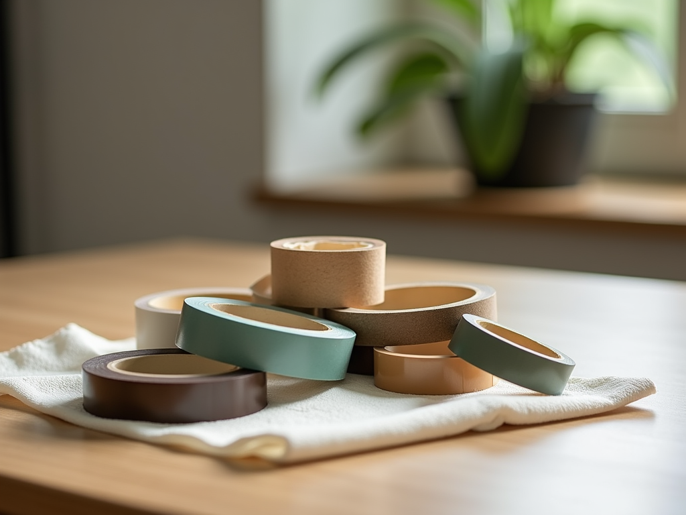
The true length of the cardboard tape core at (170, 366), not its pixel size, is 0.076 m.
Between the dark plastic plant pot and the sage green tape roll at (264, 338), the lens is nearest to the sage green tape roll.
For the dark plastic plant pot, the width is 0.184 m.
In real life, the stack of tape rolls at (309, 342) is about 0.280 m long.
